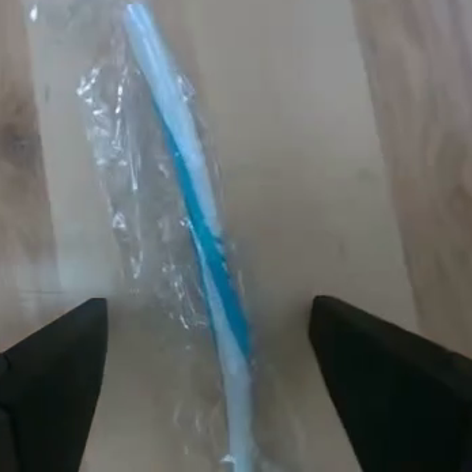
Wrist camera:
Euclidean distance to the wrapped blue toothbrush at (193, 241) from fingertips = 1.8 centimeters
